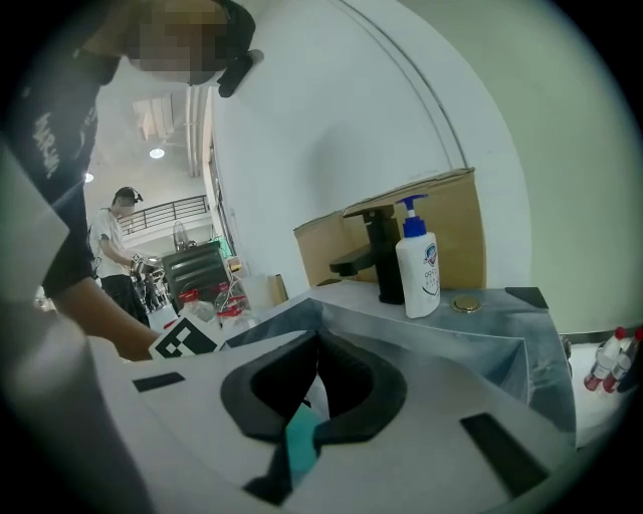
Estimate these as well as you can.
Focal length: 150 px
distance camera pixel (299, 239)
I need it in centimeters.
Answer:
about 63.7 centimeters
Pixel (246, 232) or pixel (361, 203): which one is nearer the camera?
Answer:
pixel (361, 203)
how far between pixel (195, 270) and pixel (204, 166)
I need it in centimeters.
Answer:
about 449.2 centimeters
Give me the range from the camera to pixel (216, 227). I need it in centimeters.
Answer:
about 380.7 centimeters
